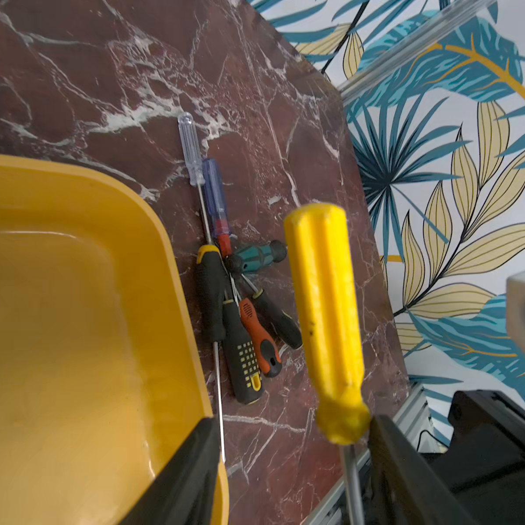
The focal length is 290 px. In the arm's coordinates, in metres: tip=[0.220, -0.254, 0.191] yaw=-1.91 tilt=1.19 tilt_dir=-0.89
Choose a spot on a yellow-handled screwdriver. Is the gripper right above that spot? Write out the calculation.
Yellow-handled screwdriver: pixel (316, 223)
Spot straight below the gripper: (293, 427)
Offset right in the picture ≈ -0.029 m, ignoring height (the point only appears right of the landing spot because of the viewpoint)
Offset up in the picture ≈ 0.047 m
Picture right, in the arm's axes = (cos(yaw), sin(yaw)) = (cos(-1.91), sin(-1.91)) = (-0.333, -0.943)
Picture up, in the arm's axes = (-sin(yaw), cos(yaw)) = (0.943, -0.333)
Move = offset right × picture right + offset up × picture up = -0.029 × (-0.333, -0.943) + 0.047 × (0.943, -0.333) = (0.054, 0.012) m
Goal = tip + move = (0.220, -0.254) + (0.054, 0.012) = (0.274, -0.242) m
Length of the move = √(0.054² + 0.012²) = 0.055 m
Lined up (within 0.02 m)? 0.055 ≥ 0.02, so no
